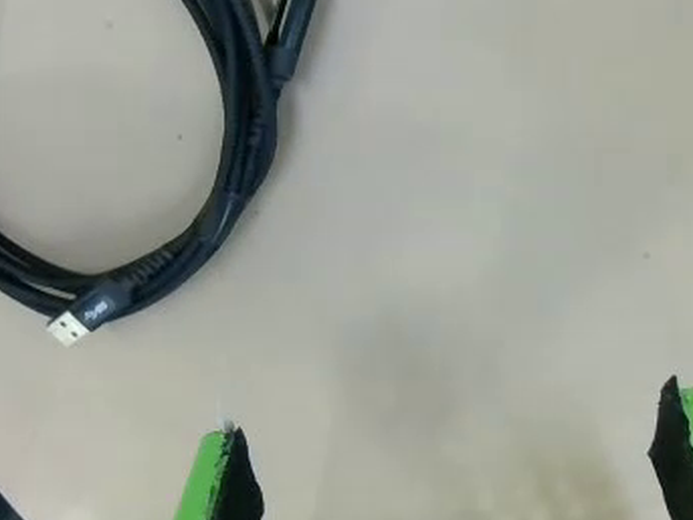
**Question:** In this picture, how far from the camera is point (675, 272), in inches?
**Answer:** Roughly 9.4 in from the viewpoint.

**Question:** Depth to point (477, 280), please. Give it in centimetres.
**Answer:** 25.3 cm from the camera.

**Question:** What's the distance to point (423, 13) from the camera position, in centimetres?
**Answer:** Depth: 21.5 cm.

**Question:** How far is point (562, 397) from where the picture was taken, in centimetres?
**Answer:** 26.9 cm or so.

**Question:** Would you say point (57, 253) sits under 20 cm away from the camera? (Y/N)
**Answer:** N.

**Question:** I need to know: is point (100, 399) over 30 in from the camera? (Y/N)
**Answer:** N.

